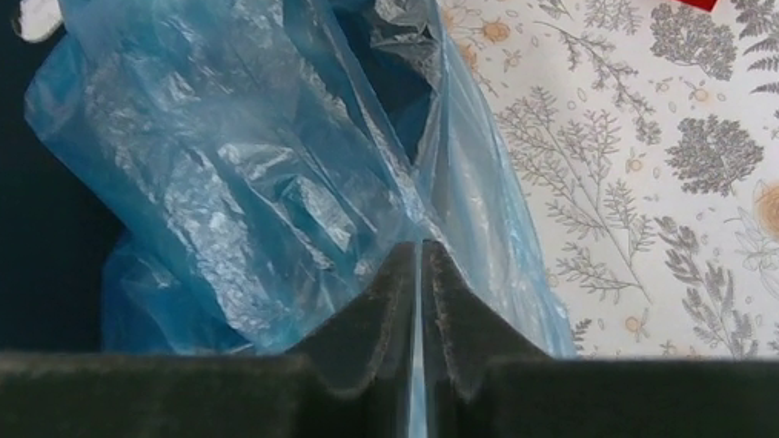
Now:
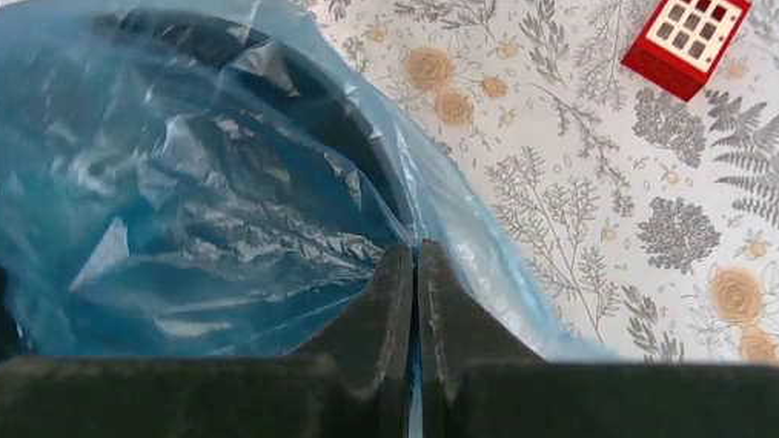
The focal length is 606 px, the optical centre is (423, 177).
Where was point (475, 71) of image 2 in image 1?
[474, 18]
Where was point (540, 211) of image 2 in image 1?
[556, 151]
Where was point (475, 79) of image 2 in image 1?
[475, 26]
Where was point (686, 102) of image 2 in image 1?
[708, 11]
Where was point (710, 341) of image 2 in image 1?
[762, 266]
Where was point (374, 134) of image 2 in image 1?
moved
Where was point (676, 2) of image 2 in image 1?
out of view
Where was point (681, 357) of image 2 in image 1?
[730, 286]
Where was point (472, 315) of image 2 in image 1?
on the gripper
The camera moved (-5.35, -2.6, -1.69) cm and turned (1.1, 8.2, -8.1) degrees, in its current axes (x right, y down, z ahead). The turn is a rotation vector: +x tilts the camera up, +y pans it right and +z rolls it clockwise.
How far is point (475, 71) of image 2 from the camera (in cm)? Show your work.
Same point in image 1: (474, 18)
Lens distortion: small
With the camera's turn undone = (474, 18) rotated by (-1.1, -8.2, 8.1) degrees = (408, 34)
Shift in x = 408 − 475 = -67 px
Pixels from centre = 408 − 423 = -15 px
Depth = (focal length × move right − pixels from centre × move ahead) ÷ shift = (606 × (-5.35) − (-15) × (-1.69)) ÷ (-67) = (-3242.1 − 25.35) ÷ (-67) = -3267.45 ÷ (-67) = 48.8 cm
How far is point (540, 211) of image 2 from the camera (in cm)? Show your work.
Same point in image 1: (556, 151)
Lens distortion: small
With the camera's turn undone = (556, 151) rotated by (-1.1, -8.2, 8.1) degrees = (469, 176)
Shift in x = 469 − 540 = -71 px
Pixels from centre = 469 − 423 = 46 px
Depth = (focal length × move right − pixels from centre × move ahead) ÷ shift = (606 × (-5.35) − 46 × (-1.69)) ÷ (-71) = (-3242.1 − (-77.74)) ÷ (-71) = -3164.36 ÷ (-71) = 44.6 cm
